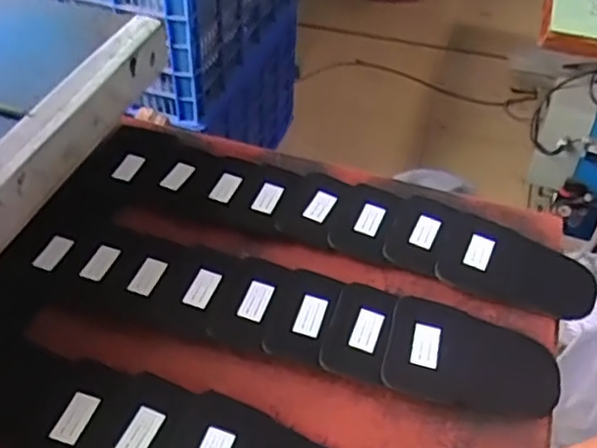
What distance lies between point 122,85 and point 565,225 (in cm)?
131.9

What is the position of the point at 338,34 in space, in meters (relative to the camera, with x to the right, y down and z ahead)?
(0.148, -0.699, 2.460)

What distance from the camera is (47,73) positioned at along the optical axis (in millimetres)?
606

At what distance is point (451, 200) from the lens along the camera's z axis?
0.680m

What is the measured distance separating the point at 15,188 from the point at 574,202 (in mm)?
1425

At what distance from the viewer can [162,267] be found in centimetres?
59.9

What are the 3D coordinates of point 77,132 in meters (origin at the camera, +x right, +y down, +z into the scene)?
(-0.194, -0.080, 0.583)

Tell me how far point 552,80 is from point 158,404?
198.5 cm

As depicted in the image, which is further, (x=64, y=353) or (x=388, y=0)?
(x=388, y=0)

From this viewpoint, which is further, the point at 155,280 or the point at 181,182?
the point at 181,182

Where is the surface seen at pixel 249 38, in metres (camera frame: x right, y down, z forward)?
(-0.118, -0.445, 1.602)

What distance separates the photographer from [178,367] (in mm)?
531

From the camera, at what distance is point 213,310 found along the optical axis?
0.567 m

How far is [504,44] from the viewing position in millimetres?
2240

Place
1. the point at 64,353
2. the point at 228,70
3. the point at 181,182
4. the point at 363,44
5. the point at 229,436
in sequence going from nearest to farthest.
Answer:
1. the point at 229,436
2. the point at 64,353
3. the point at 181,182
4. the point at 228,70
5. the point at 363,44

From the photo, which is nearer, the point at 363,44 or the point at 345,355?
the point at 345,355

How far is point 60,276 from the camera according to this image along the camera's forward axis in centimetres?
59.2

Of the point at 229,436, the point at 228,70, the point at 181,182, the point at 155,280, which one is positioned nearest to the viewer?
the point at 229,436

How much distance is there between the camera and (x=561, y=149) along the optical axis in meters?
1.579

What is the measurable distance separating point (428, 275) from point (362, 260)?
0.204 feet

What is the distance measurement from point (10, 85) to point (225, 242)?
0.237 meters

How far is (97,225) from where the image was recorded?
0.636 meters

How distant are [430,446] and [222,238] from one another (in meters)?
0.267
